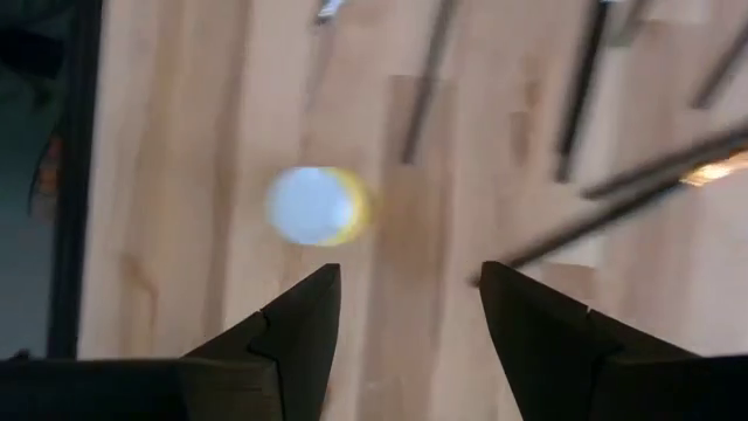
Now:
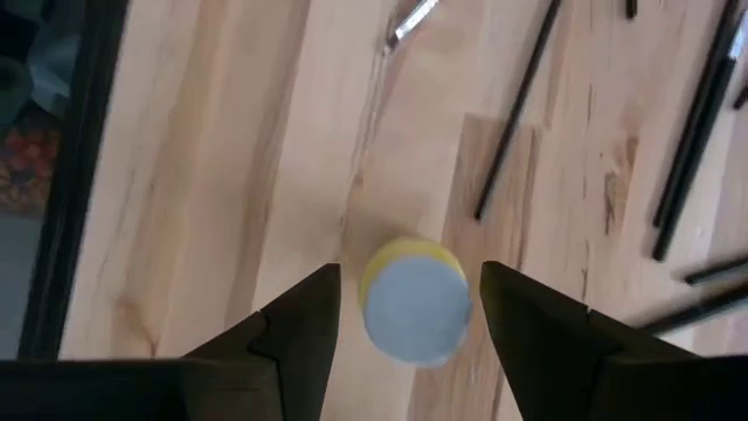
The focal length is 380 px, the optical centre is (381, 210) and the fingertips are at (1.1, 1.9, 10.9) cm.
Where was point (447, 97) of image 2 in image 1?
[372, 63]
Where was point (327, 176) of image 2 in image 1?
[280, 138]
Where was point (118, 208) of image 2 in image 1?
[114, 183]
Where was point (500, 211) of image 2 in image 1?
[426, 156]
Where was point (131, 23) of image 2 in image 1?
[107, 26]
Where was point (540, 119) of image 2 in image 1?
[454, 75]
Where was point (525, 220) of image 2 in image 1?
[448, 161]
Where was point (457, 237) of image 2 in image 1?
[391, 183]
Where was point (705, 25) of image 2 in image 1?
out of view
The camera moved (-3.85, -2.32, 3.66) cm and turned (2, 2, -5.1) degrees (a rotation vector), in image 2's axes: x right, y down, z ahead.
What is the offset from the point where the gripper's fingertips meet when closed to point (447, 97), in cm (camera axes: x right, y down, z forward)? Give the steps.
Match in image 1: (372, 63)
Lens distortion: small
With the camera's turn undone = (372, 63) rotated by (-2, -2, 5.1) degrees = (371, 77)
Disparity in x = 371 - 447 = -76 px
Pixels from centre = 371 - 381 = -10 px
Depth = (focal length * move right - pixels from centre * move ahead) / disparity = (380 * (-3.85) - (-10) * 3.66) / (-76) = (-1463 - (-36.6)) / (-76) = -1426.4 / (-76) = 18.8 cm
Right of the camera = (x - centre x) * depth / focal length = (447 - 381) * 18.8 / 380 = 3.3 cm
Down from the camera = (y - centre y) * depth / focal length = (97 - 210) * 18.8 / 380 = -5.6 cm
From the fingertips = (right, down, depth) - fingertips = (3.3, -5.6, 18.8) - (1.1, 1.9, 10.9) = (2.2, -7.5, 7.9) cm
If I closed now, would that point be between the fingertips? no
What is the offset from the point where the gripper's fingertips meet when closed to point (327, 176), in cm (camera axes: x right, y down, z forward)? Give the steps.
Match in image 1: (280, 138)
Lens distortion: small
With the camera's turn undone = (280, 138) rotated by (-2, -2, 5.1) degrees = (273, 142)
Disparity in x = 273 - 327 = -54 px
Pixels from centre = 273 - 381 = -108 px
Depth = (focal length * move right - pixels from centre * move ahead) / disparity = (380 * (-3.85) - (-108) * 3.66) / (-54) = (-1463 - (-395.28)) / (-54) = -1067.72 / (-54) = 19.8 cm
Right of the camera = (x - centre x) * depth / focal length = (327 - 381) * 19.8 / 380 = -2.8 cm
Down from the camera = (y - centre y) * depth / focal length = (176 - 210) * 19.8 / 380 = -1.8 cm
From the fingertips = (right, down, depth) - fingertips = (-2.8, -1.8, 19.8) - (1.1, 1.9, 10.9) = (-3.9, -3.7, 8.9) cm
If I closed now, would that point be between the fingertips? no
